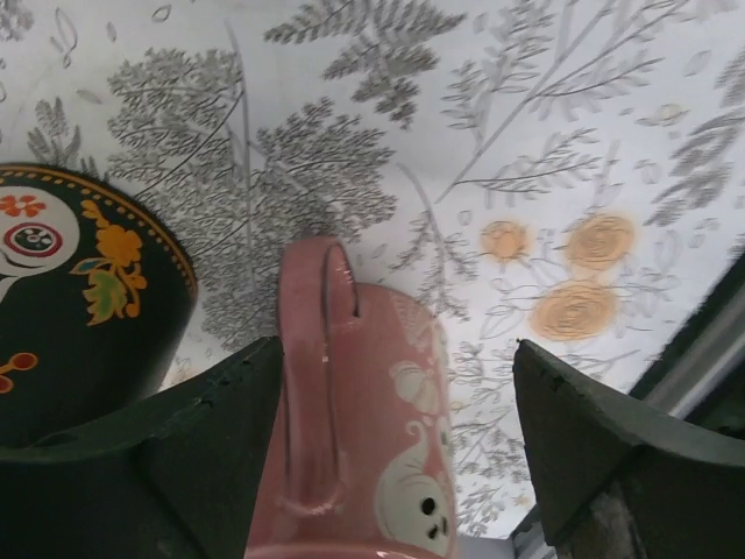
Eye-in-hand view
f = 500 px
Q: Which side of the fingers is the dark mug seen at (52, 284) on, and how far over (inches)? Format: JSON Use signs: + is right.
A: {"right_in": -4}
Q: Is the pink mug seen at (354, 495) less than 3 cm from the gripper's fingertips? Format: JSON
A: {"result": false}
